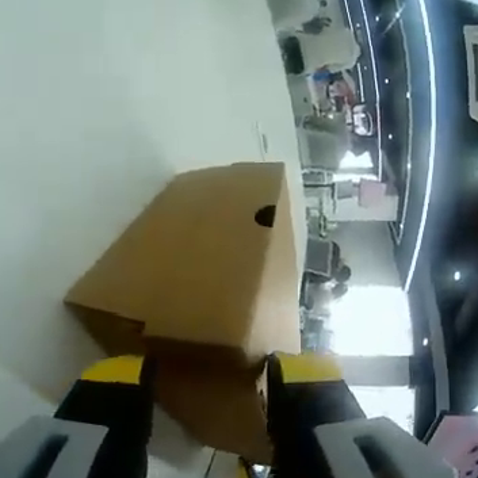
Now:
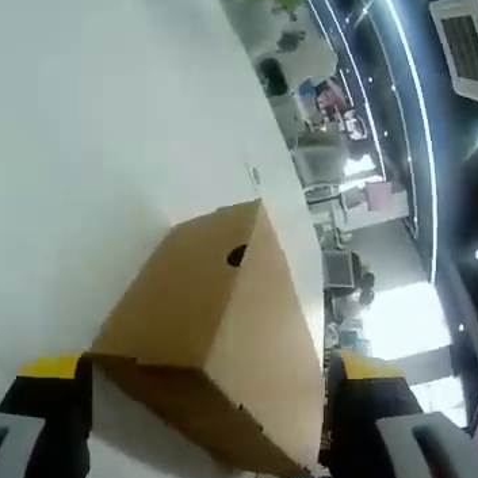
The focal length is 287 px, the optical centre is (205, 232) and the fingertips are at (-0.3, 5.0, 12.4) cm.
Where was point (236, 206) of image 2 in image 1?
[257, 164]
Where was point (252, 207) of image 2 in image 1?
[277, 170]
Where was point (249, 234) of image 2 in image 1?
[277, 197]
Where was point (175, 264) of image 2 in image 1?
[185, 213]
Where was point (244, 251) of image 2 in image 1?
[274, 212]
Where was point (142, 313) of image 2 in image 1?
[141, 263]
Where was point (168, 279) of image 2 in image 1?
[173, 229]
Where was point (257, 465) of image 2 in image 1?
[229, 443]
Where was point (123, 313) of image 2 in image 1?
[115, 260]
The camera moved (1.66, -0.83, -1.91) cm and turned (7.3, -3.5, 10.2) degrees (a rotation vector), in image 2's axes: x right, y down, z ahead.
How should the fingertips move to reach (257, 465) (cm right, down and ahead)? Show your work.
In image 1: (229, 443)
Lens distortion: too large to triangulate
Estimated depth ≈ 22.3 cm
Right of the camera ≈ 5.5 cm
Down from the camera ≈ 24.4 cm
Offset = (right, down, depth) - fingertips = (5.5, 24.4, 22.3) - (-0.3, 5.0, 12.4) = (5.8, 19.4, 9.9) cm
Between the fingers? no
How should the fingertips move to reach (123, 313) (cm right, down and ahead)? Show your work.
In image 1: (115, 260)
Lens distortion: too large to triangulate
Estimated depth ≈ 17.9 cm
Right of the camera ≈ -5.4 cm
Down from the camera ≈ 5.4 cm
Offset = (right, down, depth) - fingertips = (-5.4, 5.4, 17.9) - (-0.3, 5.0, 12.4) = (-5.1, 0.4, 5.5) cm
Between the fingers? no
